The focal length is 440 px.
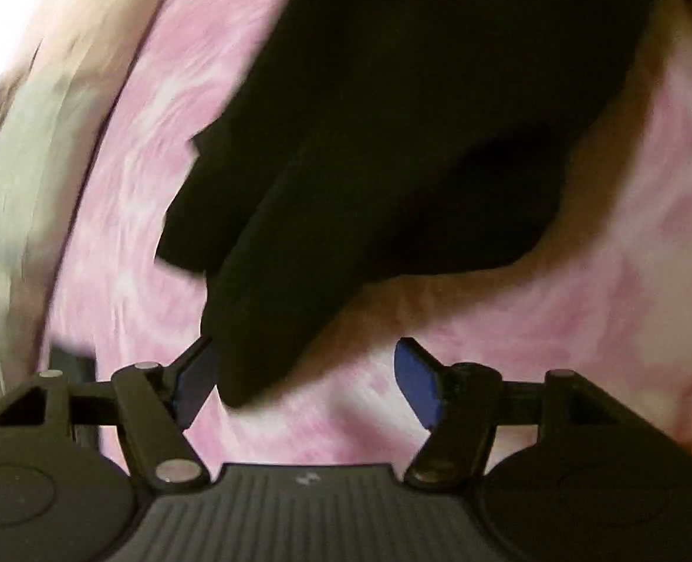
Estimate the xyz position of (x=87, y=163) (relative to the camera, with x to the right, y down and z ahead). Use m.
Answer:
(-0.293, -0.131, 0.434)

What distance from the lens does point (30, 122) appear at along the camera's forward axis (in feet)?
1.288

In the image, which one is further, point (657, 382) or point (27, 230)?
point (27, 230)

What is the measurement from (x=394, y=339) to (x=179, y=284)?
0.173 m

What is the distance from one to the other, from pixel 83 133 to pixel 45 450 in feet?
1.551

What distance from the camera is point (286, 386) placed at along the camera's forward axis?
9.47 inches

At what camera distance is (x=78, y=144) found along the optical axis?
0.414 m

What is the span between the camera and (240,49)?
13.22 inches

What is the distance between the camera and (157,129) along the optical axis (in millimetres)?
379

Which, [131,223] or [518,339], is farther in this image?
[131,223]

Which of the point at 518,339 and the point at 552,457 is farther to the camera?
the point at 518,339

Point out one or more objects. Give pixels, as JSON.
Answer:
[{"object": "garment", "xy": [422, 112]}]

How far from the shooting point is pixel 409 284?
21.4cm

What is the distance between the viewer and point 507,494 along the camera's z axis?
0.058m

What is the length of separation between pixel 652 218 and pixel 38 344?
0.552m

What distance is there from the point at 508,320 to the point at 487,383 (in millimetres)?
95

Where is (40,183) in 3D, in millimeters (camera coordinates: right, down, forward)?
(-331, -102, 394)

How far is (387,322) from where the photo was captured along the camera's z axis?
0.710 ft
